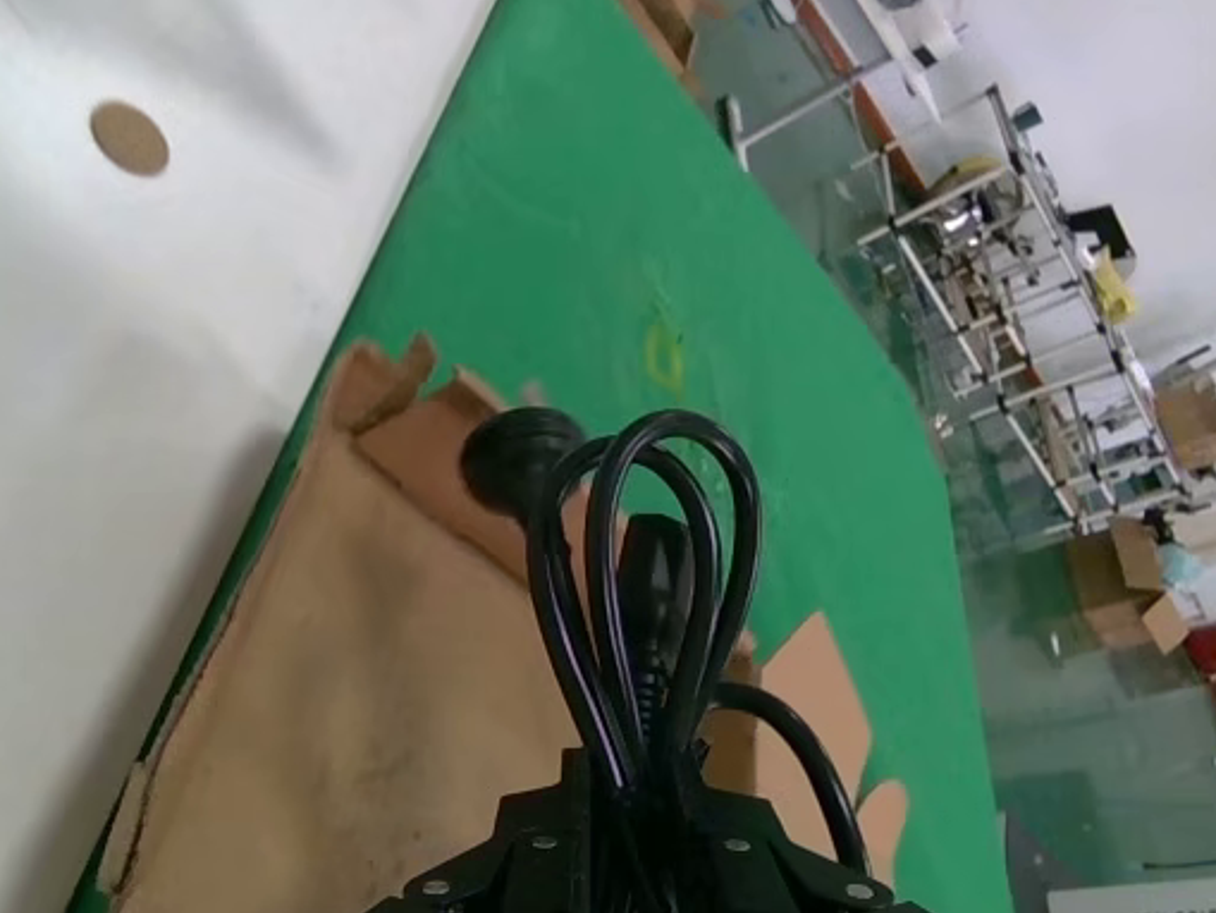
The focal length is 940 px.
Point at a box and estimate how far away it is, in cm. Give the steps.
Location: (1126, 605)
Edges: (1100, 534), (1144, 645)
Apparent size = sqrt((1144 - 1100)^2 + (645 - 534)^2) = 119 px
Actual size ≈ 60.7 cm
Depth = focal length * actual size / apparent size = 940 * 60.7 / 119 = 479.5 cm
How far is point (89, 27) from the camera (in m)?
0.302
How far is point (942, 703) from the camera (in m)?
0.650
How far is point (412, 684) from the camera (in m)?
0.297
